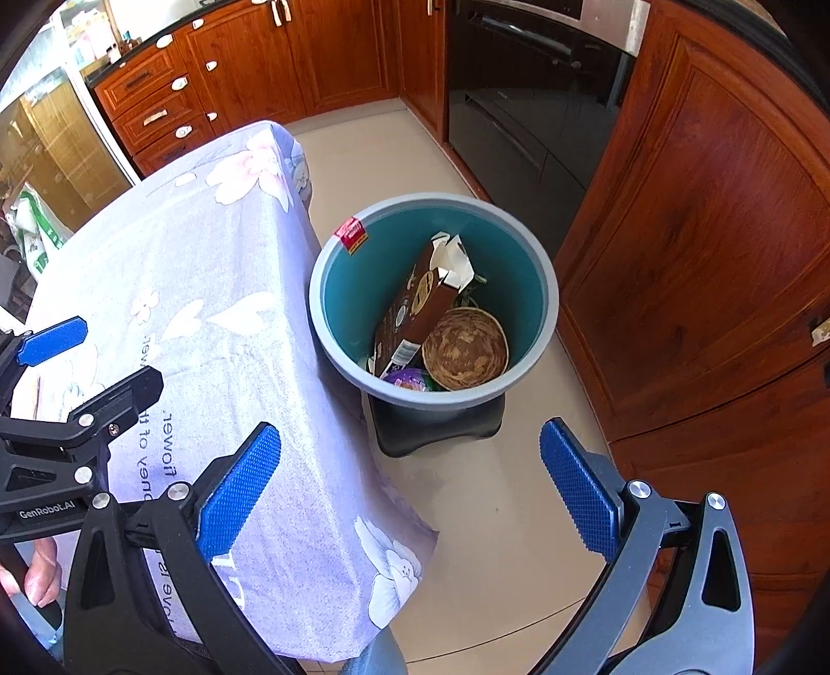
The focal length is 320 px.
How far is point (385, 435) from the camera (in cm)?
59.4
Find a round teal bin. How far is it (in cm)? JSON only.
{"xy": [353, 289], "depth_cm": 38.2}
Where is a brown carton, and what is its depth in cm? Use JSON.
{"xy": [442, 272], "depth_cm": 31.9}
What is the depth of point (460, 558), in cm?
53.6
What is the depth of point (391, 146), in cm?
106.8
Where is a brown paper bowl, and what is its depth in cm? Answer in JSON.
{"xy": [465, 352], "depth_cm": 39.3}
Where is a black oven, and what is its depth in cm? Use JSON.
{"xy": [537, 88], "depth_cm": 39.7}
